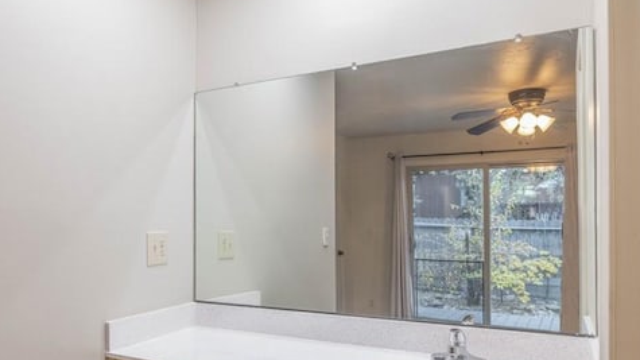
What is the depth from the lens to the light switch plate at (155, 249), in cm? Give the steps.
Edge pixels: (156, 231), (157, 266)
Actual size parallel to the image plane ≈ 13.2 cm
Size in the image = √((157 - 156)² + (266 - 231)²) = 35 px
Focal length ≈ 500 px
Distance from the camera = focal length · actual size / size in the image = 500 · 13.2 / 35 = 188.6 cm
